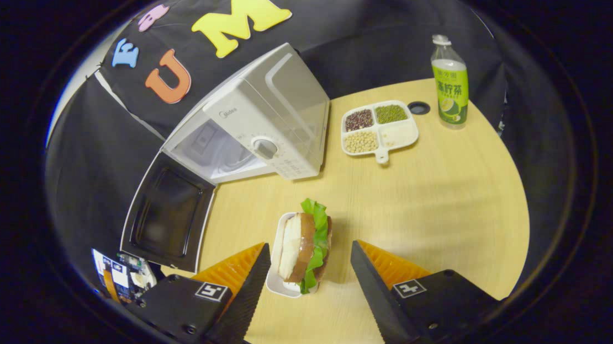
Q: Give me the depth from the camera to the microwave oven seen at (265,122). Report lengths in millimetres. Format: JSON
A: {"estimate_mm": 232}
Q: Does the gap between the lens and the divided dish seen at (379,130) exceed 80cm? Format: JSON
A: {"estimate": false}
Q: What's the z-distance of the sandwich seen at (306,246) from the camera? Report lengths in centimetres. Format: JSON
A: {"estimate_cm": 15}
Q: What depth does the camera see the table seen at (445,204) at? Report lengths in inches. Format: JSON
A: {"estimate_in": 8}
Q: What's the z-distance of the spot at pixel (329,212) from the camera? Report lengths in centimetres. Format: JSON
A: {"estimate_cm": 29}
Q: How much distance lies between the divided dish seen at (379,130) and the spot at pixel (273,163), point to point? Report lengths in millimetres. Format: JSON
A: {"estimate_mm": 217}
